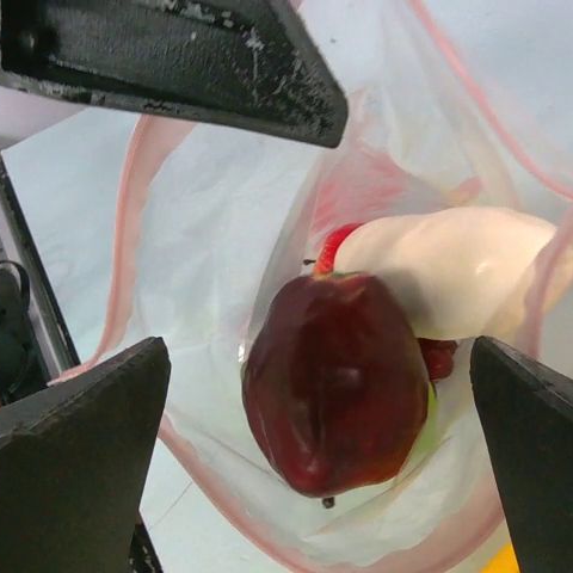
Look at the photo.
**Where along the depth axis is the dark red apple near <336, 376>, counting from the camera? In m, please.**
0.172

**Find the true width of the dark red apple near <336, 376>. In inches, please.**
2.7

